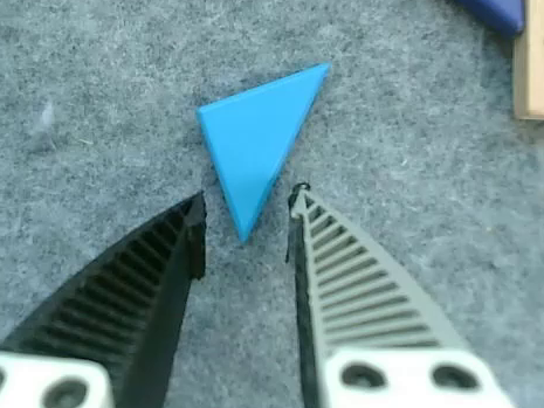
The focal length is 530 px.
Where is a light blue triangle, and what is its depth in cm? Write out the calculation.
Location: (259, 143)
Edges: (198, 111), (286, 153)
Apparent size = √((286 − 198)² + (153 − 111)²) = 98 px
True size ≈ 2.4 cm
Distance = focal length × true size ÷ apparent size = 530 × 2.4 ÷ 98 = 13.0 cm
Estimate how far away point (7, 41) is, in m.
0.147
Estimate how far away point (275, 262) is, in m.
0.132
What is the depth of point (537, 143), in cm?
12.5
